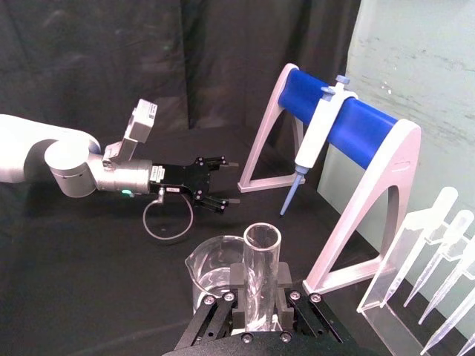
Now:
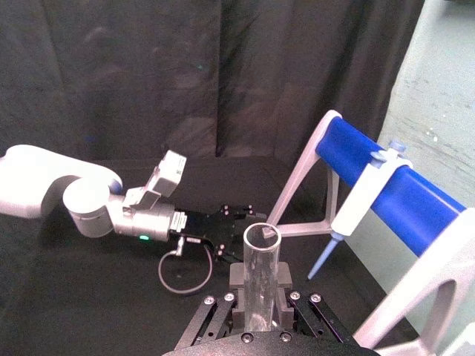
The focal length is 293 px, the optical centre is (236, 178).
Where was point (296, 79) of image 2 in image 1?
[258, 47]
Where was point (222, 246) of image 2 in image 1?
[199, 192]
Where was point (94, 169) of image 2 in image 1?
[71, 134]
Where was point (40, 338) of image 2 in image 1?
[38, 290]
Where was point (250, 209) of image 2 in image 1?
[223, 159]
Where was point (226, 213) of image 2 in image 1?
[201, 164]
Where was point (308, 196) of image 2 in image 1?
[279, 155]
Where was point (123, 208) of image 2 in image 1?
[103, 163]
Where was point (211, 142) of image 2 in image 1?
[183, 115]
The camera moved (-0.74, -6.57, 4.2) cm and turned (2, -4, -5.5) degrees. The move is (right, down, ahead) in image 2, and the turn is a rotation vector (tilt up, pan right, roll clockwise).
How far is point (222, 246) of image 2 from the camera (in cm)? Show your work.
In image 1: (199, 192)
Lens distortion: small
With the camera's turn undone = (199, 192) rotated by (-2, 4, 5.5) degrees = (218, 200)
Shift in y = 200 - 246 = -46 px
Pixels from centre = 200 - 178 = 22 px
Depth = (focal length × move down - pixels from centre × move ahead) / shift = (293 × (-6.57) - 22 × 4.2) / (-46) = (-1925.01 - 92.4) / (-46) = -2017.41 / (-46) = 43.9 cm
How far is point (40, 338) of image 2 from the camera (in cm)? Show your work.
In image 1: (38, 290)
Lens distortion: small
With the camera's turn undone = (38, 290) rotated by (-2, 4, 5.5) degrees = (54, 279)
Shift in y = 279 - 338 = -59 px
Pixels from centre = 279 - 178 = 101 px
Depth = (focal length × move down - pixels from centre × move ahead) / shift = (293 × (-6.57) - 101 × 4.2) / (-59) = (-1925.01 - 424.2) / (-59) = -2349.21 / (-59) = 39.8 cm
